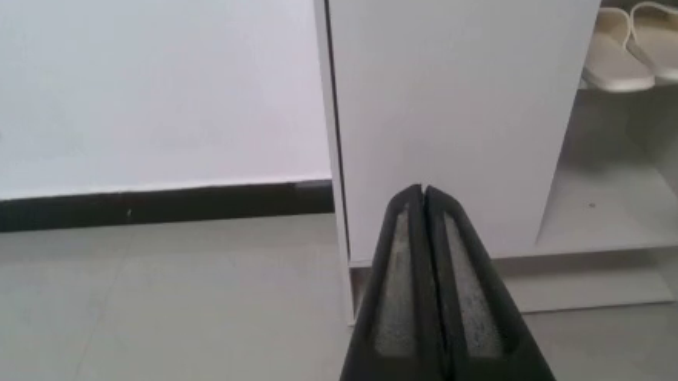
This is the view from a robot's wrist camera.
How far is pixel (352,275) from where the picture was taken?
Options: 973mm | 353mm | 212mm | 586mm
586mm
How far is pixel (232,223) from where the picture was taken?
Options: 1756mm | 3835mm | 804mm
804mm
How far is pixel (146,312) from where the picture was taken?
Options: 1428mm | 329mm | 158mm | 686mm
686mm
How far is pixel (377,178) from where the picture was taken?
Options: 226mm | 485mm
485mm
